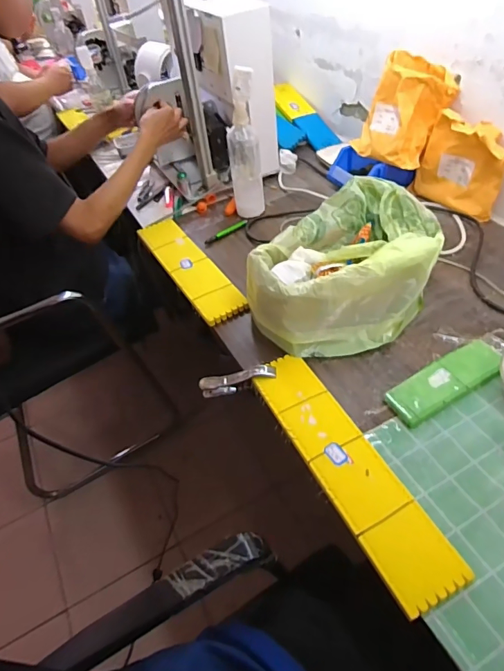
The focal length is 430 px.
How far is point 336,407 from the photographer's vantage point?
57.9 cm

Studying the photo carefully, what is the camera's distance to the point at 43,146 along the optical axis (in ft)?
3.672

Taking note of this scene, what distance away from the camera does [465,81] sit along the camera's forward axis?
788 mm

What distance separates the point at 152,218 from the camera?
0.995m

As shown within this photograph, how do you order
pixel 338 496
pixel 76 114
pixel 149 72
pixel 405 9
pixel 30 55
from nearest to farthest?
1. pixel 338 496
2. pixel 405 9
3. pixel 149 72
4. pixel 76 114
5. pixel 30 55

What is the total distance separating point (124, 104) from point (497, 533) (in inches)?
44.73

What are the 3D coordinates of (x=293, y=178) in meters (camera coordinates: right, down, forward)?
(0.101, -0.379, 1.043)

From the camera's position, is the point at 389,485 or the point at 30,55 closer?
the point at 389,485

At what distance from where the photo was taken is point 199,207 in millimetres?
986

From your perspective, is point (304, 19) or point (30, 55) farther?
point (30, 55)

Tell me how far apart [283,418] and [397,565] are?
0.212 meters

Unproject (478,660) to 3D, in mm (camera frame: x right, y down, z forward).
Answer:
(205, 295, 392)

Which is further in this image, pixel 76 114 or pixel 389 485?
pixel 76 114

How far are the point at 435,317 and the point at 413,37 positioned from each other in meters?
0.584

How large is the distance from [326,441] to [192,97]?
71.3 centimetres

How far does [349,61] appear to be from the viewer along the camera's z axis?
1.027m

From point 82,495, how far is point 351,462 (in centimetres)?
93.7

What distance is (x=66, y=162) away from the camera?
1.166 m

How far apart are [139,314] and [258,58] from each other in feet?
2.019

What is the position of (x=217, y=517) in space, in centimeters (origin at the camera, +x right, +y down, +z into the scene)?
(-9.5, 50.5, 120.1)

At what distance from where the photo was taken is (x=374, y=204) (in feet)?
2.368

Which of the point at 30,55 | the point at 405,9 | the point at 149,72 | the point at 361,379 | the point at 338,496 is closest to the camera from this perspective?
the point at 338,496

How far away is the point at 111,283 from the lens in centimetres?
103.0
